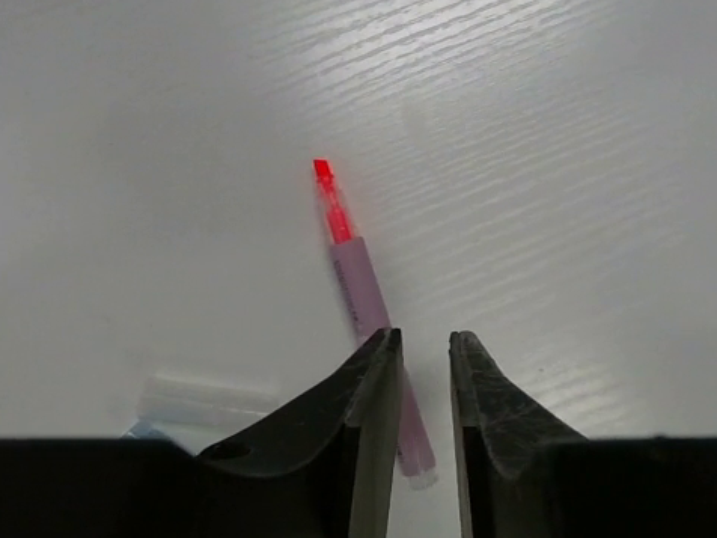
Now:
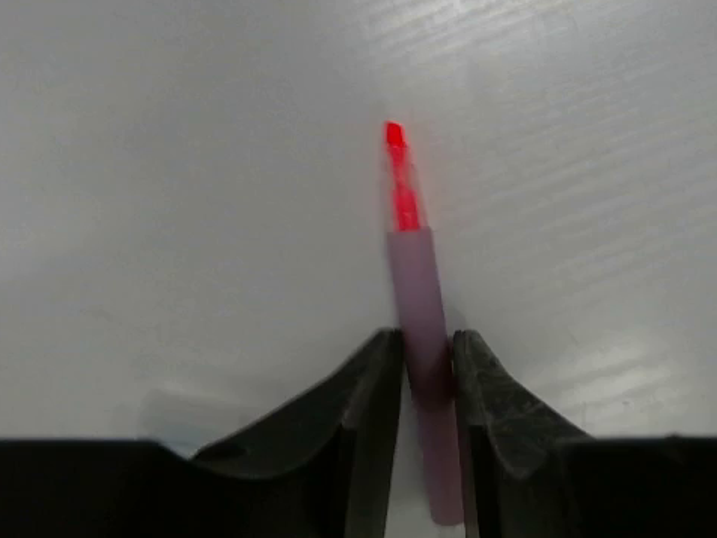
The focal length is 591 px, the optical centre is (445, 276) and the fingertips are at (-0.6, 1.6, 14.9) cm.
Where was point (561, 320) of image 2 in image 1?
[483, 305]
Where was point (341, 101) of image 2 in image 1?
[301, 135]
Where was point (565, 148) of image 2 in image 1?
[482, 168]
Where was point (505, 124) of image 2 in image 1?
[434, 151]
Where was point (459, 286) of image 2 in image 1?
[397, 282]
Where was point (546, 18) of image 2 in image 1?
[462, 70]
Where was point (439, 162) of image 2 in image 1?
[383, 181]
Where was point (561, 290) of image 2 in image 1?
[484, 280]
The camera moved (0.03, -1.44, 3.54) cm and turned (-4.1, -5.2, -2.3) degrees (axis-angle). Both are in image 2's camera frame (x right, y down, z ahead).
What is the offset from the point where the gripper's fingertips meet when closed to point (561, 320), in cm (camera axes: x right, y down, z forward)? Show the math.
Same point in image 1: (483, 305)
Lens distortion: small
Corrected for the turn = (483, 305) rotated by (4.1, 5.2, 2.3) degrees = (537, 265)
Disparity in y = 265 - 320 = -55 px
Pixels from centre = 265 - 276 = -11 px
Depth = (focal length * move down - pixels from centre * move ahead) / disparity = (591 * (-1.44) - (-11) * 3.54) / (-55) = (-851.04 - (-38.94)) / (-55) = -812.1 / (-55) = 14.8 cm
Right of the camera = (x - centre x) * depth / focal length = (561 - 445) * 14.8 / 591 = 2.9 cm
Down from the camera = (y - centre y) * depth / focal length = (320 - 276) * 14.8 / 591 = 1.1 cm
From the fingertips = (right, down, depth) - fingertips = (2.9, 1.1, 14.8) - (-0.6, 1.6, 14.9) = (3.5, -0.5, -0.1) cm
Would closing now pinch that exact spot? maybe
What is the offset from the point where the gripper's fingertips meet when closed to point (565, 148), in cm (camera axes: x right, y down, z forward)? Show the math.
Same point in image 1: (482, 168)
Lens distortion: small
Corrected for the turn = (482, 168) rotated by (4.1, 5.2, 2.3) degrees = (543, 125)
Disparity in y = 125 - 148 = -23 px
Pixels from centre = 125 - 276 = -151 px
Depth = (focal length * move down - pixels from centre * move ahead) / disparity = (591 * (-1.44) - (-151) * 3.54) / (-23) = (-851.04 - (-534.54)) / (-23) = -316.5 / (-23) = 13.8 cm
Right of the camera = (x - centre x) * depth / focal length = (565 - 445) * 13.8 / 591 = 2.8 cm
Down from the camera = (y - centre y) * depth / focal length = (148 - 276) * 13.8 / 591 = -3.0 cm
From the fingertips = (right, down, depth) - fingertips = (2.8, -3.0, 13.8) - (-0.6, 1.6, 14.9) = (3.4, -4.6, -1.1) cm
Would closing now pinch that exact spot? no
